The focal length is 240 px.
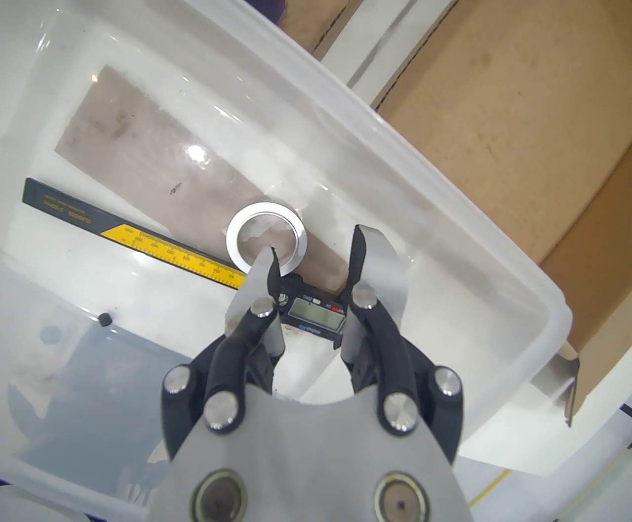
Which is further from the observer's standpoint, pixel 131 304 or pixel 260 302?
pixel 131 304

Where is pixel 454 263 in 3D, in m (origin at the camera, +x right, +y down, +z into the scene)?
(0.112, 0.010, 0.185)

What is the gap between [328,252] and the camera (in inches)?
6.66

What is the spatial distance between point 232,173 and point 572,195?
27.1cm

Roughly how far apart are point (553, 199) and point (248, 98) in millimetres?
244

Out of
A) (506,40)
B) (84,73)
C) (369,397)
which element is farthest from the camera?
(506,40)

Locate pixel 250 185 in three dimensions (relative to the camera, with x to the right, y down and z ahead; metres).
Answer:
(-0.040, -0.041, 0.148)

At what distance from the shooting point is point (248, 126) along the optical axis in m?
0.14

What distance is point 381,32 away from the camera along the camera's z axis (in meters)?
0.13

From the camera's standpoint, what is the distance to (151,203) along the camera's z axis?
0.14 metres

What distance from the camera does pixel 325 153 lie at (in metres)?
0.15

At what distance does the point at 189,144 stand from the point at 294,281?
0.10 m

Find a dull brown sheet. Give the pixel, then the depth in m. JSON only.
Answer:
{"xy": [129, 134], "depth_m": 0.129}

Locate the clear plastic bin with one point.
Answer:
(445, 192)

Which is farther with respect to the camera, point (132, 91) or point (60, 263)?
point (60, 263)

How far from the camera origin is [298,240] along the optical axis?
0.483 feet

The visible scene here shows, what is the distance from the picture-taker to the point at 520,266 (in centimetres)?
8.1

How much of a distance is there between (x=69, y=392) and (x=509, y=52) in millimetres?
407

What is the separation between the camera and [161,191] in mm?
141
